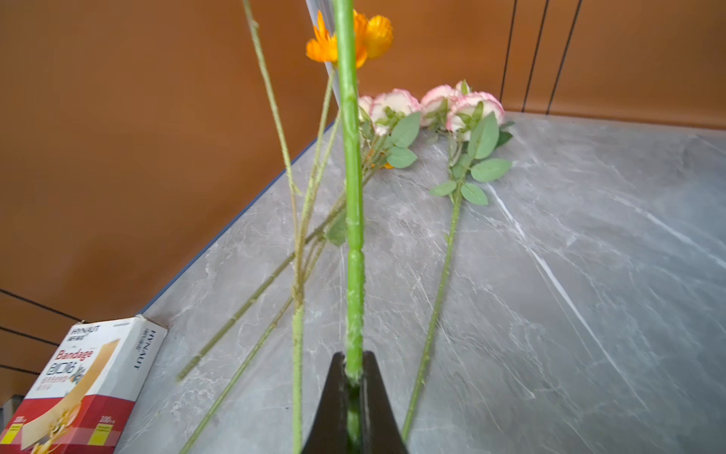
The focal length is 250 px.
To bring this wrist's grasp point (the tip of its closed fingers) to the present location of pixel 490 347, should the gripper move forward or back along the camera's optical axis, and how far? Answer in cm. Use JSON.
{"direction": "forward", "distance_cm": 13.3}

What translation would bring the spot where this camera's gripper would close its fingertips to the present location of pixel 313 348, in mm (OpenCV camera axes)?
(-42, 77, 175)

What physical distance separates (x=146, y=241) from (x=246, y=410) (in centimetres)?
30.2

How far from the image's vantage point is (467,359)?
22.6 centimetres

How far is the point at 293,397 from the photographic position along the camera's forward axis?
0.785ft

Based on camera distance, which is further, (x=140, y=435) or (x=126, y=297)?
(x=126, y=297)

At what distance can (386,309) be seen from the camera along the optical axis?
273 millimetres

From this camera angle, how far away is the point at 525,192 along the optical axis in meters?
0.317

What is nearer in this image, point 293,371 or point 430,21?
point 293,371

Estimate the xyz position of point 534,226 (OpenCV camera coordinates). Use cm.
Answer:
(20.3, 0.7, 28.7)

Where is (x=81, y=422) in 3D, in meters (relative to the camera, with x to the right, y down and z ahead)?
(-0.258, 0.180, 0.240)

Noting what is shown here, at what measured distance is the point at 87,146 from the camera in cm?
32.1

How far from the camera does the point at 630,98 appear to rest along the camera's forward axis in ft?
1.156

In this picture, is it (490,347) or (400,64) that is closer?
(490,347)

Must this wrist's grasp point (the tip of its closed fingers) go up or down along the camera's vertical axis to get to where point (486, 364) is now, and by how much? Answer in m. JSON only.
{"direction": "down", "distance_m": 0.067}

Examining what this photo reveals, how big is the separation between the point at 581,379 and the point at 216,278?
16.27 inches

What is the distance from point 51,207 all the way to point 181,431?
0.296 m

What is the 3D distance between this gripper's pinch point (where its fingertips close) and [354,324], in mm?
26

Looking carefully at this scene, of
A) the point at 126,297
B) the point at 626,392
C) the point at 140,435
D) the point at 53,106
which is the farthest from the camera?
the point at 126,297

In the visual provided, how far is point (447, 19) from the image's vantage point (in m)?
0.415

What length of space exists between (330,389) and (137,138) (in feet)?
1.428

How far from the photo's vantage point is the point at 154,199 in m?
0.391

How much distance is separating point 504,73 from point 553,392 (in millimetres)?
425

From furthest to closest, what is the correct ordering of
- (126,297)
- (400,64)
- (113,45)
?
1. (400,64)
2. (126,297)
3. (113,45)

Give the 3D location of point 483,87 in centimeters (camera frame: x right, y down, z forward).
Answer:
(23.0, -21.9, 45.2)

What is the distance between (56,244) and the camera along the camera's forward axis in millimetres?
324

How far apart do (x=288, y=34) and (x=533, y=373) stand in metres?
0.590
